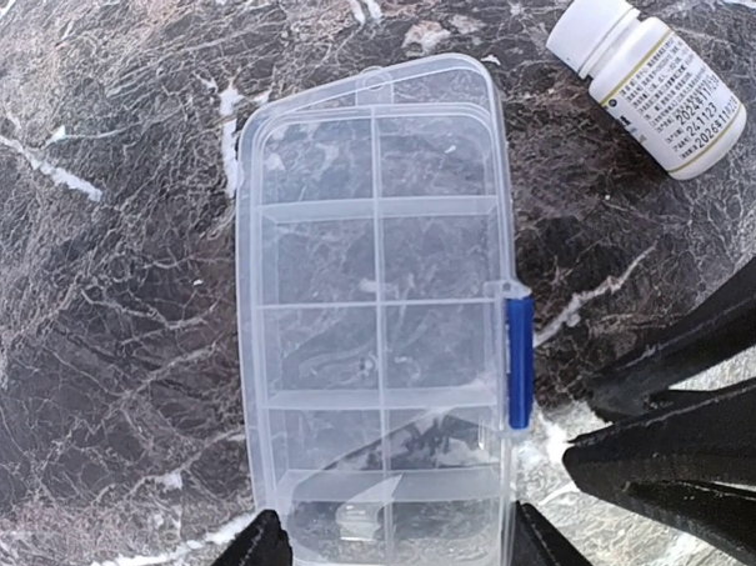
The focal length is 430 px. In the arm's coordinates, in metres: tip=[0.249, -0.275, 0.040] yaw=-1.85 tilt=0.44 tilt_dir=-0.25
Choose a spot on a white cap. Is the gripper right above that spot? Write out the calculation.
White cap: at (589, 21)
Spot straight below the gripper: (398, 487)
Error right in the image ≈ 0.055 m
Error up in the image ≈ 0.128 m
Image right, in the arm's axes = (cos(yaw), sin(yaw)) = (cos(-1.85), sin(-1.85)) = (-0.276, -0.961)
Image up, in the arm's axes = (-sin(yaw), cos(yaw)) = (0.961, -0.276)
Move = error right * image right + error up * image up = 0.055 * (-0.276, -0.961) + 0.128 * (0.961, -0.276) = (0.108, -0.088) m
Goal = tip + move = (0.249, -0.275) + (0.108, -0.088) = (0.357, -0.363) m
Length of the move = sqrt(0.108^2 + (-0.088)^2) = 0.139 m
Lined up (within 0.02 m)? 0.139 >= 0.02, so no
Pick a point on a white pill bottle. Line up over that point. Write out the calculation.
White pill bottle: at (652, 81)
Spot straight below the gripper: (398, 487)
Error right in the image ≈ 0.070 m
Error up in the image ≈ 0.111 m
Image right, in the arm's axes = (cos(yaw), sin(yaw)) = (cos(-1.85), sin(-1.85)) = (-0.276, -0.961)
Image up, in the arm's axes = (-sin(yaw), cos(yaw)) = (0.961, -0.276)
Move = error right * image right + error up * image up = 0.070 * (-0.276, -0.961) + 0.111 * (0.961, -0.276) = (0.087, -0.098) m
Goal = tip + move = (0.249, -0.275) + (0.087, -0.098) = (0.336, -0.373) m
Length of the move = sqrt(0.087^2 + (-0.098)^2) = 0.131 m
Lined up to begin with (within 0.02 m)? 0.131 >= 0.02, so no
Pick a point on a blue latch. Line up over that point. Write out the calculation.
Blue latch: at (519, 306)
Spot straight below the gripper: (398, 487)
Error right in the image ≈ 0.024 m
Error up in the image ≈ 0.052 m
Image right, in the arm's axes = (cos(yaw), sin(yaw)) = (cos(-1.85), sin(-1.85)) = (-0.276, -0.961)
Image up, in the arm's axes = (-sin(yaw), cos(yaw)) = (0.961, -0.276)
Move = error right * image right + error up * image up = 0.024 * (-0.276, -0.961) + 0.052 * (0.961, -0.276) = (0.043, -0.037) m
Goal = tip + move = (0.249, -0.275) + (0.043, -0.037) = (0.292, -0.312) m
Length of the move = sqrt(0.043^2 + (-0.037)^2) = 0.057 m
Lined up to begin with (within 0.02 m)? 0.057 >= 0.02, so no
